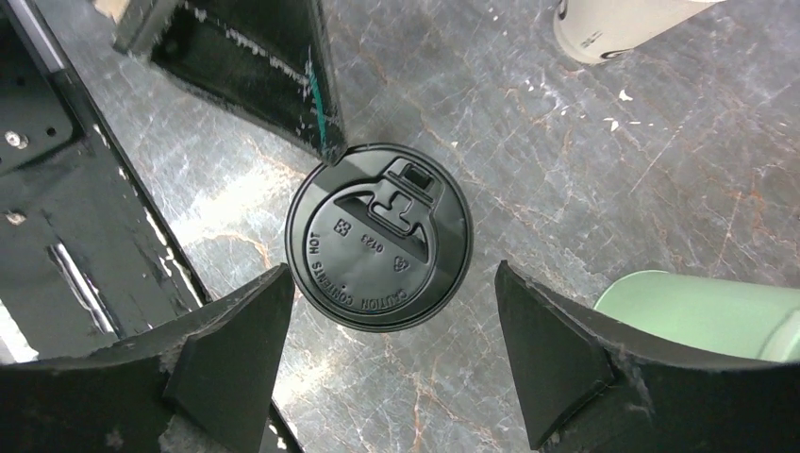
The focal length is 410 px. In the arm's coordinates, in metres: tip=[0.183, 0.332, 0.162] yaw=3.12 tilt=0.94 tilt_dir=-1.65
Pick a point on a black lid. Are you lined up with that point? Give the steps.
Black lid: at (378, 224)
Going straight down, the gripper lands at: (389, 269)
Error right in the picture ≈ -0.004 m
Error up in the picture ≈ 0.021 m
Picture right, in the arm's axes = (cos(yaw), sin(yaw)) = (cos(3.12), sin(3.12)) = (-1.000, 0.022)
Picture up, in the arm's axes = (-sin(yaw), cos(yaw)) = (-0.022, -1.000)
Move = error right · picture right + error up · picture up = -0.004 · (-1.000, 0.022) + 0.021 · (-0.022, -1.000) = (0.004, -0.021) m
New position = tip + move = (0.183, 0.332) + (0.004, -0.021) = (0.187, 0.311) m
Distance to move = √(0.004² + (-0.021)²) = 0.021 m
Lined up (within 0.02 m)? 0.021 ≥ 0.02, so no
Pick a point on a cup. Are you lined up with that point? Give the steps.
Cup: at (601, 27)
Going straight down, the gripper lands at: (389, 269)
Error right in the picture ≈ 0.144 m
Error up in the picture ≈ 0.153 m
Picture right, in the arm's axes = (cos(yaw), sin(yaw)) = (cos(3.12), sin(3.12)) = (-1.000, 0.022)
Picture up, in the arm's axes = (-sin(yaw), cos(yaw)) = (-0.022, -1.000)
Move = error right · picture right + error up · picture up = 0.144 · (-1.000, 0.022) + 0.153 · (-0.022, -1.000) = (-0.147, -0.150) m
New position = tip + move = (0.183, 0.332) + (-0.147, -0.150) = (0.036, 0.182) m
Distance to move = √((-0.147)² + (-0.150)²) = 0.210 m
Lined up (within 0.02 m)? 0.210 ≥ 0.02, so no
